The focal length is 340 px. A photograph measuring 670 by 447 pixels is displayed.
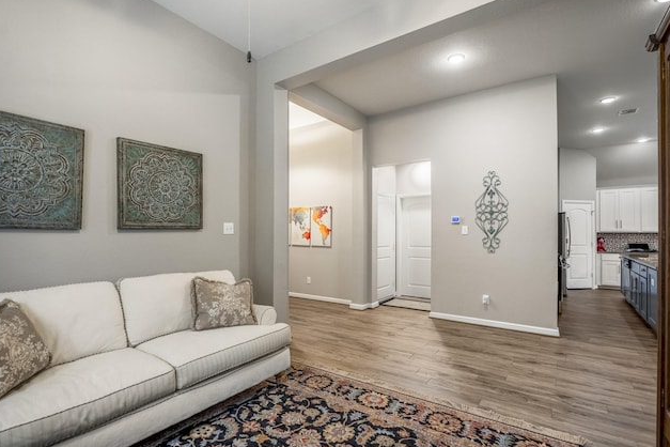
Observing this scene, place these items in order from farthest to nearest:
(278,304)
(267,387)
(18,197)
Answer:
1. (278,304)
2. (267,387)
3. (18,197)

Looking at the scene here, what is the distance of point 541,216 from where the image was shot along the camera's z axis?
13.4 feet

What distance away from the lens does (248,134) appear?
380 cm

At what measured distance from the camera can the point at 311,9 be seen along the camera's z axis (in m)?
3.03

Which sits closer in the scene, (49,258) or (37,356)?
(37,356)

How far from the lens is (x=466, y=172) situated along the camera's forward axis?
4601mm

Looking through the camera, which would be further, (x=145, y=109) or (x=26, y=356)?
(x=145, y=109)

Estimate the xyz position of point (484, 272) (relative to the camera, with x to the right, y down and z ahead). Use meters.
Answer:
(1.95, 0.63, 4.45)

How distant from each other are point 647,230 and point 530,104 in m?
5.37

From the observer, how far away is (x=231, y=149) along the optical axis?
11.9ft

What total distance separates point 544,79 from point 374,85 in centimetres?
202

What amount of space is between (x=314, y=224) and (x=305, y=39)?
331cm

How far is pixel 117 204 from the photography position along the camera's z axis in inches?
107

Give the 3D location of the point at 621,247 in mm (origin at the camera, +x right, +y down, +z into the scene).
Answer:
(6372, 533, 7567)

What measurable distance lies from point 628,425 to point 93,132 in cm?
425

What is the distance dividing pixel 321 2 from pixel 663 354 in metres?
3.28

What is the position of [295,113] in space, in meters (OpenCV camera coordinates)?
(-0.65, -1.81, 5.65)

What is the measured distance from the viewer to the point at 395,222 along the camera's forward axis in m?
6.47

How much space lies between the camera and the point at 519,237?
4220mm

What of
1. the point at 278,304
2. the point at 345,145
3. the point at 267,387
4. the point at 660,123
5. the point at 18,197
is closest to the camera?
the point at 660,123

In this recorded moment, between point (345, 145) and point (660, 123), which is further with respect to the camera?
point (345, 145)

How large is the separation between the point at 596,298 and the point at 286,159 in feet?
20.5

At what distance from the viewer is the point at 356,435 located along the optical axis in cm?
206
